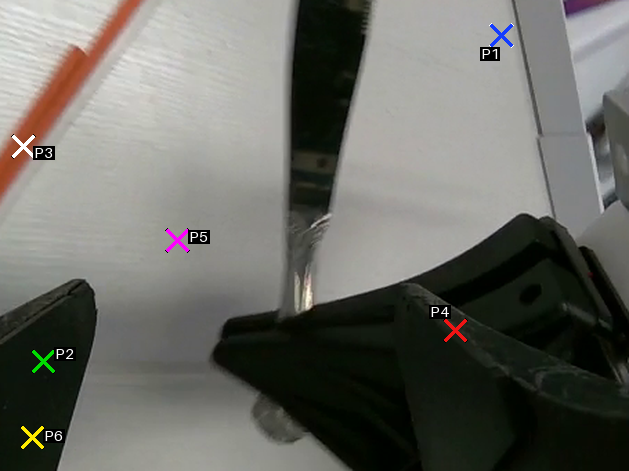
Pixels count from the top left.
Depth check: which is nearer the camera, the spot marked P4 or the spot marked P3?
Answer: the spot marked P4
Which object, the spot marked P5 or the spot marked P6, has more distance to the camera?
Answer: the spot marked P5
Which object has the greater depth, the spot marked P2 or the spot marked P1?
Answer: the spot marked P1
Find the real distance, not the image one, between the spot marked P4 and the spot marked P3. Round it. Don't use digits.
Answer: twenty-four centimetres
